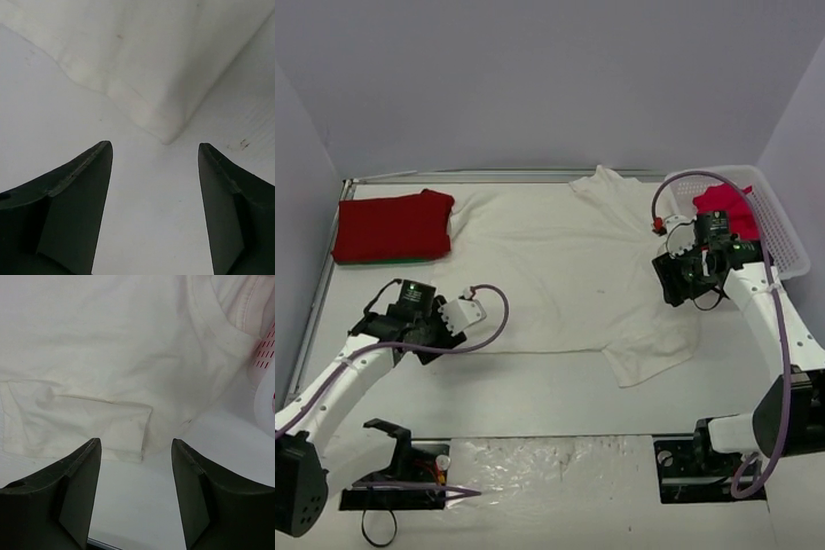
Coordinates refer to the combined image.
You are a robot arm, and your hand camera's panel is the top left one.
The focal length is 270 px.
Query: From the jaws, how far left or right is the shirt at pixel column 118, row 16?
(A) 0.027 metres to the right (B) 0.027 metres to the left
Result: (B)
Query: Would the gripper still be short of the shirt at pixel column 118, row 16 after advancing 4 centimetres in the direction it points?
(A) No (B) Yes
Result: (B)
